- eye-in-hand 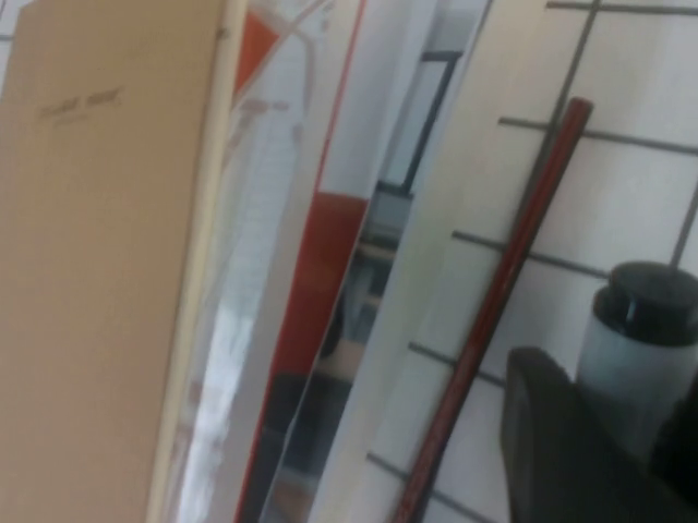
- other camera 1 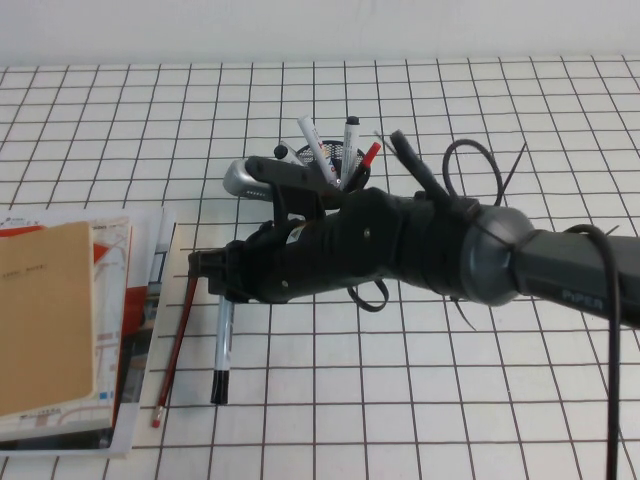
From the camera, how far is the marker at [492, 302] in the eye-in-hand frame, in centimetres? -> 21
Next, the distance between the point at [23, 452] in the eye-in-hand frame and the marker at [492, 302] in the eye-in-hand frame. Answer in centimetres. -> 18
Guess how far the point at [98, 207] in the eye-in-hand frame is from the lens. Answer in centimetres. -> 24
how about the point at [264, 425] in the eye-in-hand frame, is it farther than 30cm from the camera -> No
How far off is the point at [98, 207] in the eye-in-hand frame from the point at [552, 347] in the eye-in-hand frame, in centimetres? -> 16
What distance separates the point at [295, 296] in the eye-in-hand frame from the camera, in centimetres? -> 21
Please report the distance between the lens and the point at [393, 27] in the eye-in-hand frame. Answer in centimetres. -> 20
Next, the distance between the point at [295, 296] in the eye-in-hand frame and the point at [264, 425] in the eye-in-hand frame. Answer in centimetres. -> 4
